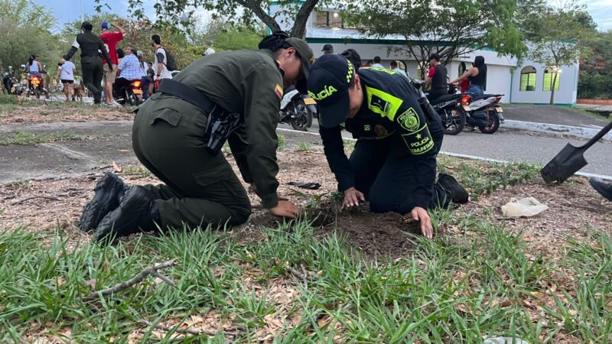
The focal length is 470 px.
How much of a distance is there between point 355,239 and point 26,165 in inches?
153

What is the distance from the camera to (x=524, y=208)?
317 cm

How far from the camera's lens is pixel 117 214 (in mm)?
2566

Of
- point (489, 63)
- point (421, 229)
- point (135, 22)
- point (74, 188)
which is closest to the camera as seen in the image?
point (421, 229)

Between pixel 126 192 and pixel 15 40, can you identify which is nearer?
pixel 126 192

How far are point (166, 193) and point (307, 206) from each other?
3.02 feet

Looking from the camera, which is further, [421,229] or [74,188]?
[74,188]

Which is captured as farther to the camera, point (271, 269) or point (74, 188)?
point (74, 188)

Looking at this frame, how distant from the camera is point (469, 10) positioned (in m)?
12.3

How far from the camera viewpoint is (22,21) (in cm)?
3728

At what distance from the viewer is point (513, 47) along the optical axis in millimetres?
12984

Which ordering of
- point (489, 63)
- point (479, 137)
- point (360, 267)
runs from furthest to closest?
point (489, 63) > point (479, 137) > point (360, 267)

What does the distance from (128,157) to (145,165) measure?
285 cm

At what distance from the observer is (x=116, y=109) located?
10.7m

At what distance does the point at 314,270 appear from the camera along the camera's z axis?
87.0 inches

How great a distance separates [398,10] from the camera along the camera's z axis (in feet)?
57.8

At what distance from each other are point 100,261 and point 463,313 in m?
1.59

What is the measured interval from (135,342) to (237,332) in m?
0.36

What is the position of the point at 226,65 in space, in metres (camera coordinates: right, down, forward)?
(-0.46, -0.62, 2.73)

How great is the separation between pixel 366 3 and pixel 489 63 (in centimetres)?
1292

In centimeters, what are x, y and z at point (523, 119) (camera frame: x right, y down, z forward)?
(754, -182, 1630)

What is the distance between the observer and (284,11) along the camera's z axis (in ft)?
41.7

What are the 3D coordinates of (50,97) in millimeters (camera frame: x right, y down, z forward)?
(-10261, -2991, 18859)
